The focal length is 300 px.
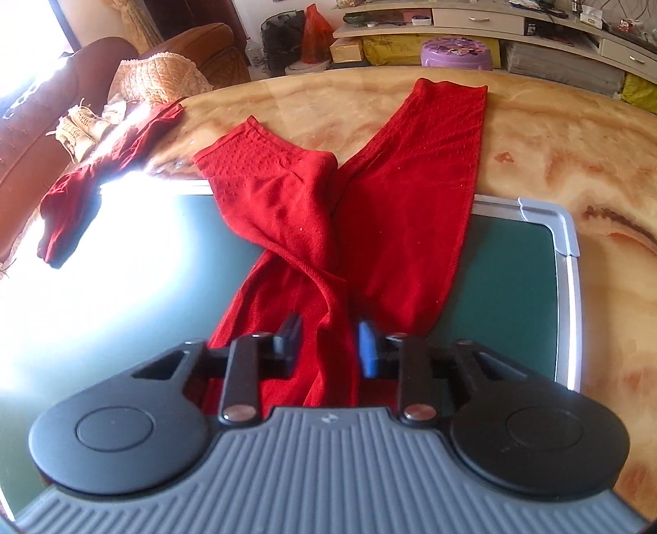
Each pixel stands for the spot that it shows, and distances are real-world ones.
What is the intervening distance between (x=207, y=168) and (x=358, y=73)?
267 millimetres

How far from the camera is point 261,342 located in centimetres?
8.9

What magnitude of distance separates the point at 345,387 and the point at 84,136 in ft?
4.728

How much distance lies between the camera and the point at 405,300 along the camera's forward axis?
178mm

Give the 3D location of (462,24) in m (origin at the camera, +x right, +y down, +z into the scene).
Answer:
(0.645, -1.102, 1.092)

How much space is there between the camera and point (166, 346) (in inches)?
8.05

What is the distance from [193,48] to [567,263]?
146.4 centimetres

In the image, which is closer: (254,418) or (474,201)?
(254,418)

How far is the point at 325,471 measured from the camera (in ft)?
0.143

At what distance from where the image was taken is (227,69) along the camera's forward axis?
1239 millimetres

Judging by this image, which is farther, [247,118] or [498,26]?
[498,26]

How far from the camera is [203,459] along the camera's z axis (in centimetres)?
4.3

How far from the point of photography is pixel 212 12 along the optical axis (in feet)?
5.908

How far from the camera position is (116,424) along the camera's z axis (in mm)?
42

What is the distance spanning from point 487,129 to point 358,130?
140 mm

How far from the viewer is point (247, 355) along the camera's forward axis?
0.256ft

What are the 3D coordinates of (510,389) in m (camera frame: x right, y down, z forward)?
(0.043, 0.033, 0.059)

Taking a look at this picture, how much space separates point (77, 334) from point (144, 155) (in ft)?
1.125

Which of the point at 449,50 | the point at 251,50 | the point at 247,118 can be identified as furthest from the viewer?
the point at 251,50

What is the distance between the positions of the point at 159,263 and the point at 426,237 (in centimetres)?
23.2

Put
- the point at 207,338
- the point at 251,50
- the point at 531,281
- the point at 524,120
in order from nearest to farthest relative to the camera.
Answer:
the point at 531,281, the point at 207,338, the point at 524,120, the point at 251,50

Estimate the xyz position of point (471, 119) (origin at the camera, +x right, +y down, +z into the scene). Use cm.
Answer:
(15.1, -14.2, 28.4)

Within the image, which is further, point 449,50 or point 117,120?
point 117,120
